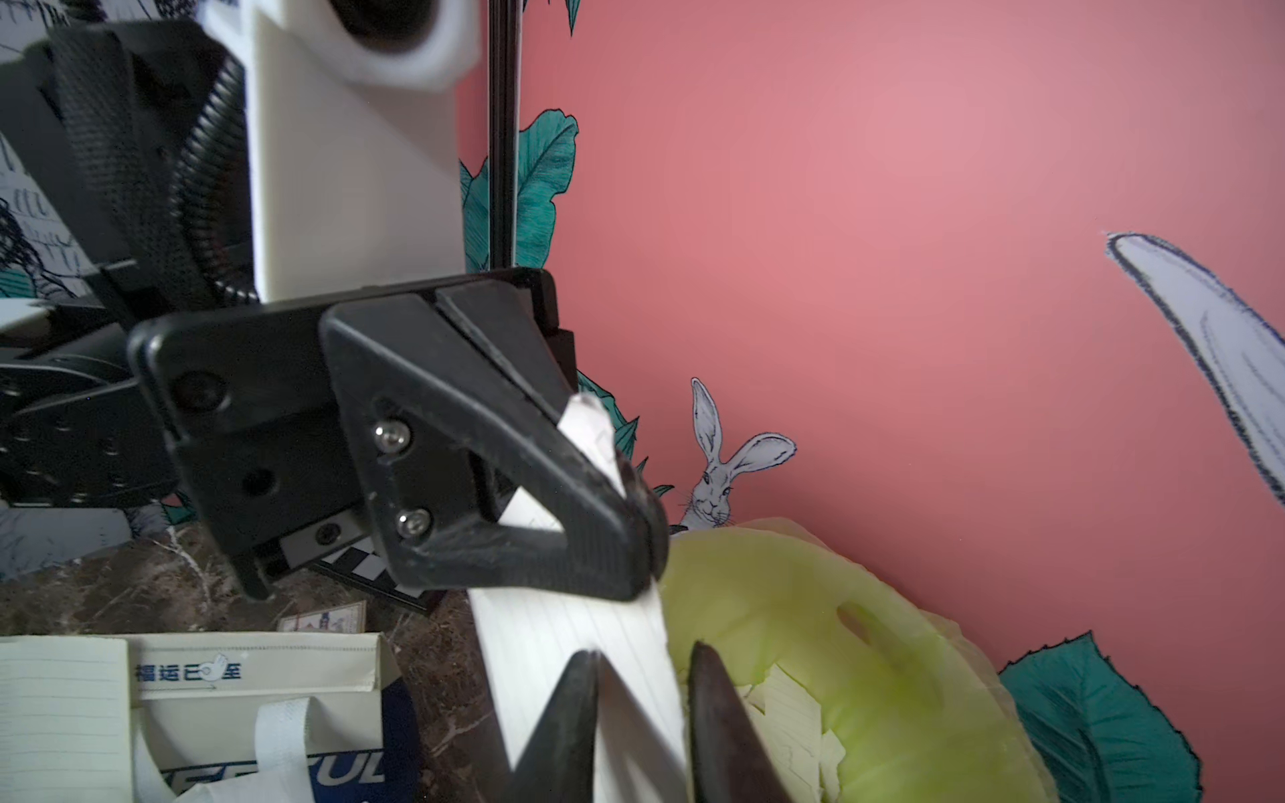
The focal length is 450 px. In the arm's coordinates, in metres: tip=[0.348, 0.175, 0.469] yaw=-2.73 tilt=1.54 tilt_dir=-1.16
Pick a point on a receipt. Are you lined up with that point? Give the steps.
Receipt: at (556, 646)
Where the gripper would land if lowered straight down: (639, 669)
Gap right in the picture ≈ -0.018 m
Gap up in the picture ≈ 0.007 m
Picture right, in the arm's axes = (cos(yaw), sin(yaw)) = (cos(-2.73), sin(-2.73)) = (-0.916, -0.400)
Picture up, in the arm's axes = (-sin(yaw), cos(yaw)) = (0.400, -0.916)
Move = gap right * picture right + gap up * picture up = -0.018 * (-0.916, -0.400) + 0.007 * (0.400, -0.916) = (0.019, 0.001) m
New position = tip + move = (0.348, 0.175) + (0.019, 0.001) = (0.367, 0.176) m
Length of the move = sqrt(0.019^2 + 0.001^2) = 0.019 m
Lined up (within 0.02 m)? 0.019 < 0.02, so yes
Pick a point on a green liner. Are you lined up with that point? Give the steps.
Green liner: at (834, 626)
Where the gripper would land if lowered straight down: (639, 669)
Gap right in the picture ≈ 0.207 m
Gap up in the picture ≈ 0.197 m
Picture right, in the arm's axes = (cos(yaw), sin(yaw)) = (cos(-2.73), sin(-2.73)) = (-0.916, -0.400)
Picture up, in the arm's axes = (-sin(yaw), cos(yaw)) = (0.400, -0.916)
Move = gap right * picture right + gap up * picture up = 0.207 * (-0.916, -0.400) + 0.197 * (0.400, -0.916) = (-0.111, -0.263) m
New position = tip + move = (0.348, 0.175) + (-0.111, -0.263) = (0.237, -0.088) m
Length of the move = sqrt((-0.111)^2 + (-0.263)^2) = 0.285 m
Lined up (within 0.02 m)? 0.285 >= 0.02, so no
